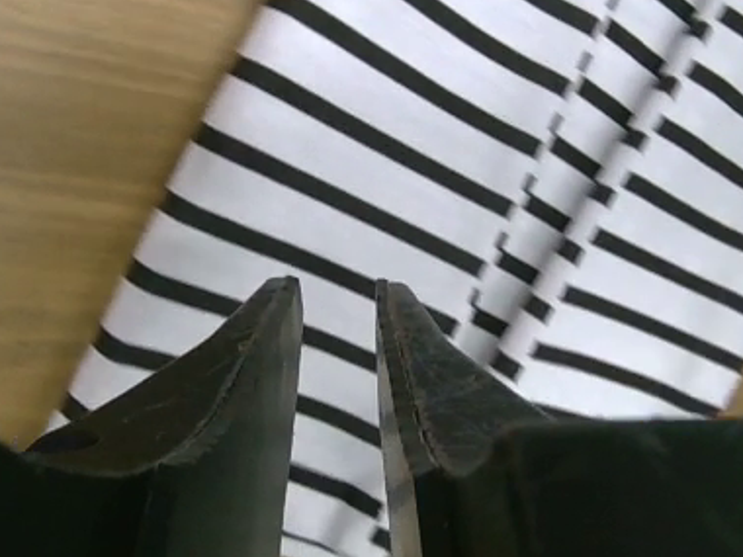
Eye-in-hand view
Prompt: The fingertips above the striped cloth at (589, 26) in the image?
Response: No.

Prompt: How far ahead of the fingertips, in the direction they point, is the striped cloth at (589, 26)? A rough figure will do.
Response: The striped cloth at (589, 26) is 0.10 meters ahead.

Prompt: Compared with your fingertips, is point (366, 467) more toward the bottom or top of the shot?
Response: Point (366, 467) is nearer the bottom of the shot than the fingertips.

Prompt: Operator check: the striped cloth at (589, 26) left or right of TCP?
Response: I'd say right.

